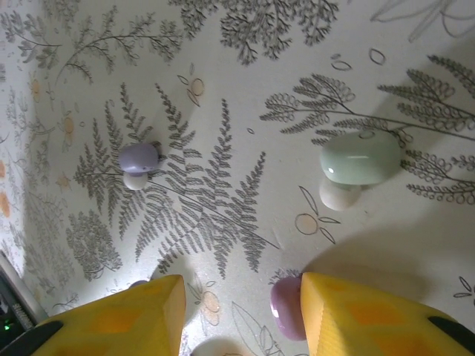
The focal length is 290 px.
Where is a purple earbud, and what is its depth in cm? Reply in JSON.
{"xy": [286, 307], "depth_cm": 10.4}
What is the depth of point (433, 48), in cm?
7.6
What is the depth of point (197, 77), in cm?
12.5
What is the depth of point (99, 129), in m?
0.178
